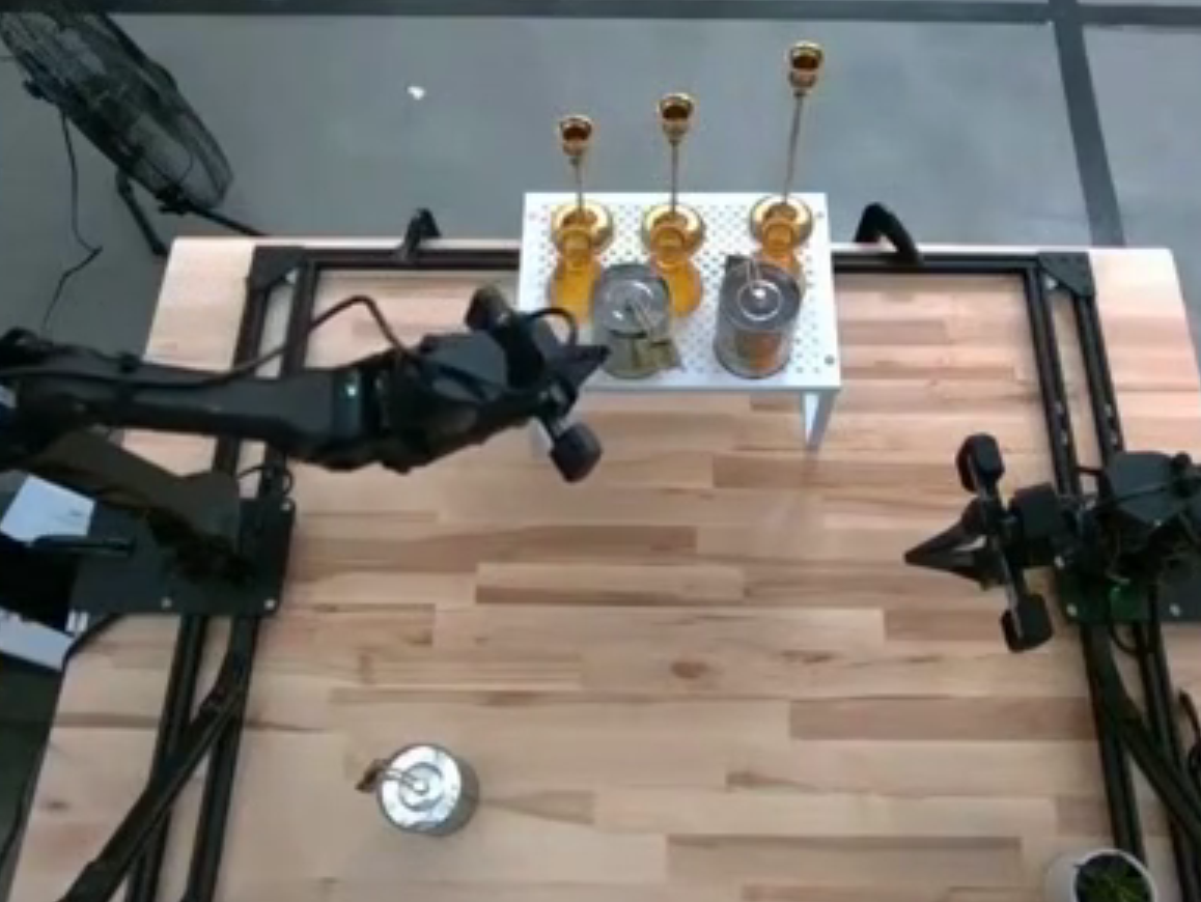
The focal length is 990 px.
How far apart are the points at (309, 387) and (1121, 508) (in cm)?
64.4
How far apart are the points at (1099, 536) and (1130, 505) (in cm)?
7.9
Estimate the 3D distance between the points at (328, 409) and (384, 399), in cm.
4.2
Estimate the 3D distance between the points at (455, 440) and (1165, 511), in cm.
56.3
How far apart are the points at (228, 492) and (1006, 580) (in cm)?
71.1
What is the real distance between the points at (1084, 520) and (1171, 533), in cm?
6.9
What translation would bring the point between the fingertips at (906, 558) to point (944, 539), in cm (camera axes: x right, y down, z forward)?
3.1, -1.8, -0.8
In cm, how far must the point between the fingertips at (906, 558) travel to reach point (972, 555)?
5.6
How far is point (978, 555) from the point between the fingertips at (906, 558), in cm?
6.1
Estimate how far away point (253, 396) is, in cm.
72.9
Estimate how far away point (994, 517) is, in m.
0.867
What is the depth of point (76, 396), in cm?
66.4
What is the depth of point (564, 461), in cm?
82.8
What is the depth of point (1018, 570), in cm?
86.2
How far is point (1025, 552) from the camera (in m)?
0.848
